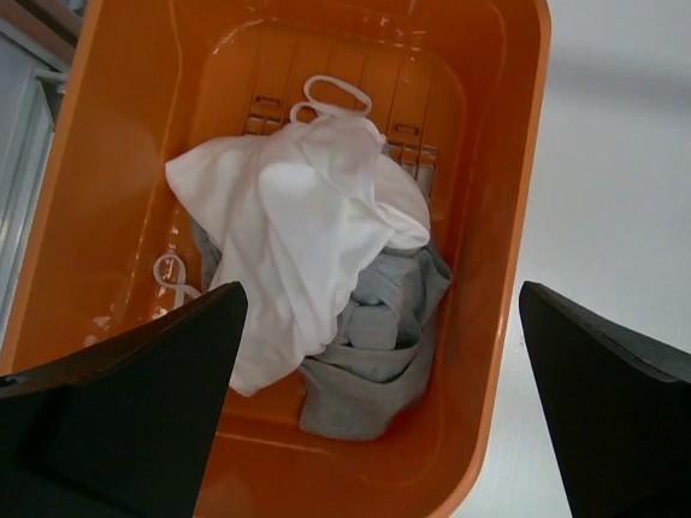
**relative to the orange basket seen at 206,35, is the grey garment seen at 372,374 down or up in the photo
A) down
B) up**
A

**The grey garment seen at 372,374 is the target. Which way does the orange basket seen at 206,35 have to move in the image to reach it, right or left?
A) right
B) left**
A

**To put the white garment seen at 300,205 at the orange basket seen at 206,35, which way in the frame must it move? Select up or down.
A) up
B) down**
A

